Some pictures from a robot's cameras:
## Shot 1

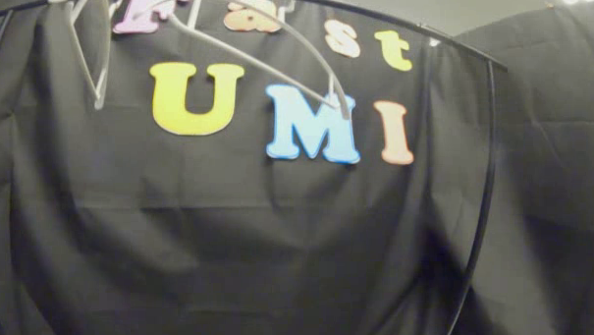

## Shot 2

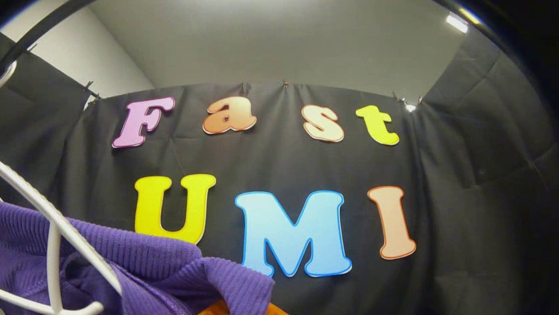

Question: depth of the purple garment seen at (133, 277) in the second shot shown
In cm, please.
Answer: approx. 9.6 cm

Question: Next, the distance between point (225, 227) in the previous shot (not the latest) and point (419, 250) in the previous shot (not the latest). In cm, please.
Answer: approx. 67.1 cm

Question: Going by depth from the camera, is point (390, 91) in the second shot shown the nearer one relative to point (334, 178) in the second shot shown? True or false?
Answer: false

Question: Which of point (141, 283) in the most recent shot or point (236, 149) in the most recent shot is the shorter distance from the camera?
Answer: point (141, 283) in the most recent shot

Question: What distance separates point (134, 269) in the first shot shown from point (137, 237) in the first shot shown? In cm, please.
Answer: approx. 9.6 cm

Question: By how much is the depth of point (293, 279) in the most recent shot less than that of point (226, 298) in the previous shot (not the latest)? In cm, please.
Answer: 23.4 cm

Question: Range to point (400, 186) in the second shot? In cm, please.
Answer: approx. 74.1 cm

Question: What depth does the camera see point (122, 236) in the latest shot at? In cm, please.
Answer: approx. 10.9 cm

